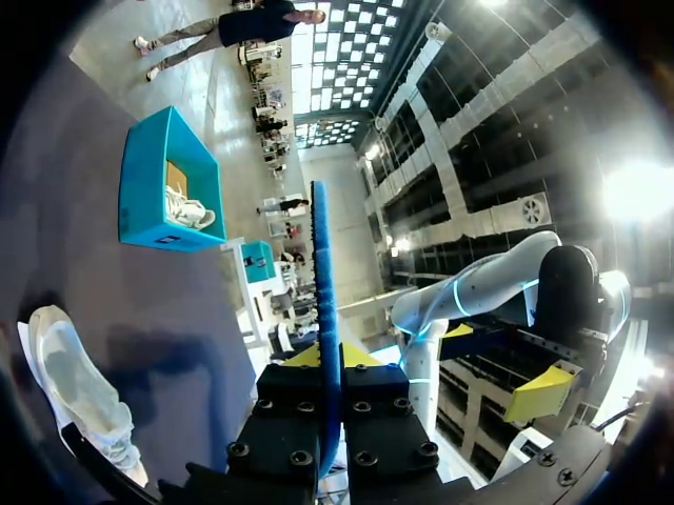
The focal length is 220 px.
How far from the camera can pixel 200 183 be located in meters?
0.655

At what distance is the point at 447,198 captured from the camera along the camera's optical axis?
241.43 inches

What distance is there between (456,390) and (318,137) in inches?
455.95

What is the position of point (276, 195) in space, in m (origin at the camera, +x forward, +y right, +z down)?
(8.127, -2.248, -2.403)

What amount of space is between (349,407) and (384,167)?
31.930 ft

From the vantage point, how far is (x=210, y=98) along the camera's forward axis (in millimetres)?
2710

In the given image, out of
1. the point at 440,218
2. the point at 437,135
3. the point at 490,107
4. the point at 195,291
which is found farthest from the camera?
the point at 440,218

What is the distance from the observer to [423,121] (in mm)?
5950

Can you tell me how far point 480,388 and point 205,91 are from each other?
10294mm

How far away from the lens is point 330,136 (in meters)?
8.698

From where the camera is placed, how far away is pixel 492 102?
11.585ft

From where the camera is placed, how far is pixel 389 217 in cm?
913.9

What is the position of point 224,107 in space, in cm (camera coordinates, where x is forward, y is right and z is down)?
(361.9, -241.3, -328.6)

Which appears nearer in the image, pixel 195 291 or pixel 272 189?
pixel 195 291

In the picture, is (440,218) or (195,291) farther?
(440,218)

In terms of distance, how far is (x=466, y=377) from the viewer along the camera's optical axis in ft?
19.049

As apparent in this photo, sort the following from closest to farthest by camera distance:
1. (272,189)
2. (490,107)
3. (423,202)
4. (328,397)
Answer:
(328,397), (490,107), (423,202), (272,189)

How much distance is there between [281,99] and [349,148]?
3.680 meters

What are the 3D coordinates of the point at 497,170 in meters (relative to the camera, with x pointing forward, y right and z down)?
(4.326, 4.227, -2.257)

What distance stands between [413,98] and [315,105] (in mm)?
4136

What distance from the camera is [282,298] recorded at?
504.3 cm

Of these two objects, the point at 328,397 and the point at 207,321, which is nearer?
the point at 328,397

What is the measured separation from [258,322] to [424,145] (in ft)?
23.770
